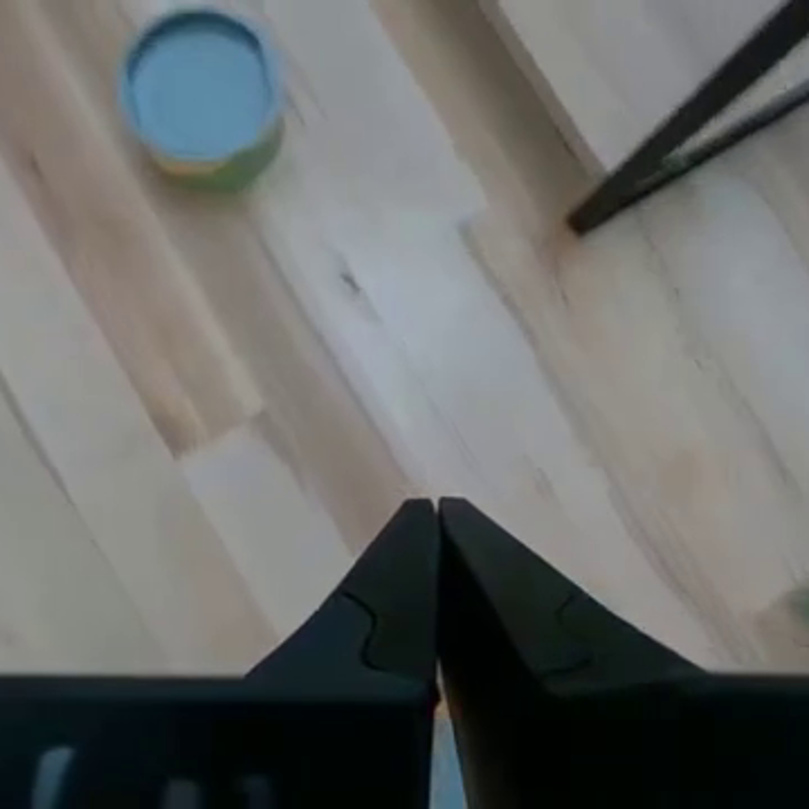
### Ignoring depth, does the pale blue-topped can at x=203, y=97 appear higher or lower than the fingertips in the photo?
In the photo, the pale blue-topped can at x=203, y=97 appears higher than the fingertips.

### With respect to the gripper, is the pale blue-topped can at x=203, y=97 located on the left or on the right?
Left!

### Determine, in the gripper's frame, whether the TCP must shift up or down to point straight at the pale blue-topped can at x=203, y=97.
Move up.

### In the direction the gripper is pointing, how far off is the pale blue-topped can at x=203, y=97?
Around 22.1 cm to go.

